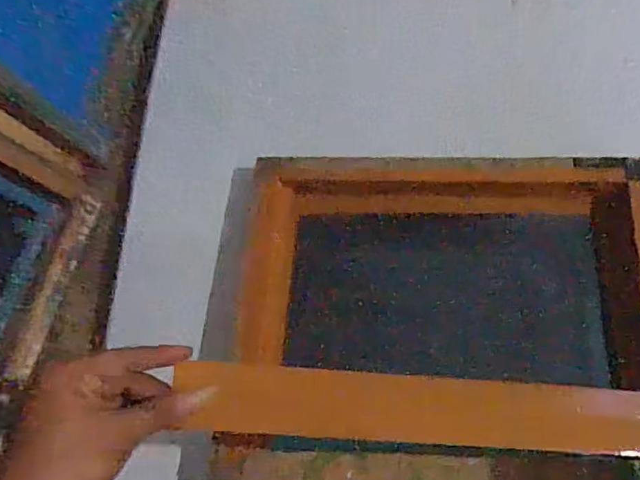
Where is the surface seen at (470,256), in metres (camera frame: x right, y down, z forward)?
(0.177, 0.020, 0.625)

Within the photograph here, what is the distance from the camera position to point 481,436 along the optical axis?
1.757ft

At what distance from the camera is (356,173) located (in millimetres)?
668

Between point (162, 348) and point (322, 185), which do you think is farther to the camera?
point (322, 185)

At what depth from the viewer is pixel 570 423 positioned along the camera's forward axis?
516 millimetres

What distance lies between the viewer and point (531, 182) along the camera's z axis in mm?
615

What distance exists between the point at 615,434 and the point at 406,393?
20.5cm

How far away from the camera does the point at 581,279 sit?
0.566 metres

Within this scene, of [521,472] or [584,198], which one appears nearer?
[521,472]

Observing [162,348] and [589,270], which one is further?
[589,270]

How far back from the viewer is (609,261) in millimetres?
553

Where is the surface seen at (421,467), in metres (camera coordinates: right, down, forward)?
(0.102, 0.228, 0.538)

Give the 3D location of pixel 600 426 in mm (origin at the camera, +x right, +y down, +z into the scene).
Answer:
(273, 181, 502)

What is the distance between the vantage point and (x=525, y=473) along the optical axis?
514 millimetres

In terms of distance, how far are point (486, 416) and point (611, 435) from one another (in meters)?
0.119

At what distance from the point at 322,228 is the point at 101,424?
0.352m

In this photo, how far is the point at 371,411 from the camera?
0.566 metres

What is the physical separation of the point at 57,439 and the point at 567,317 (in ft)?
1.566

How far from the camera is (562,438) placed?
0.514 meters

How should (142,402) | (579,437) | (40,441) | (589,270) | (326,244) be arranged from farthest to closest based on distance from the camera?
(326,244) → (589,270) → (579,437) → (142,402) → (40,441)

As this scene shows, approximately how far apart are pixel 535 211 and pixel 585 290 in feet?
0.341

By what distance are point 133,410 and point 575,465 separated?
0.403 meters

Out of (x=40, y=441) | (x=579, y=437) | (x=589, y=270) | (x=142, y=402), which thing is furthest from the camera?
(x=589, y=270)
